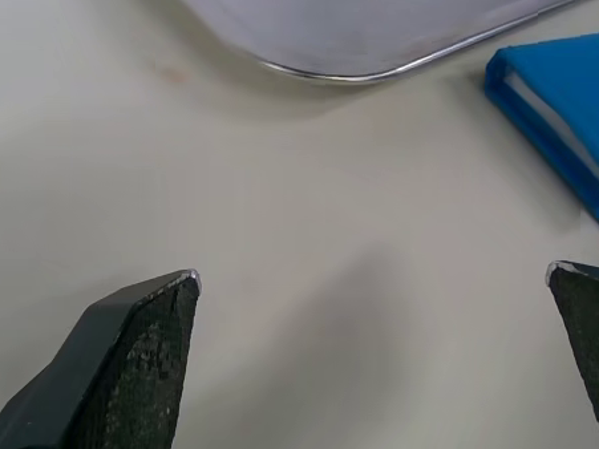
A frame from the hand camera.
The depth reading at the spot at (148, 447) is 75 mm.
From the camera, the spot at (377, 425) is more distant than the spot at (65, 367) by 64 mm.
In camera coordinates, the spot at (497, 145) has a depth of 204 mm.
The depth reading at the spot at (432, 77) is 220 mm.
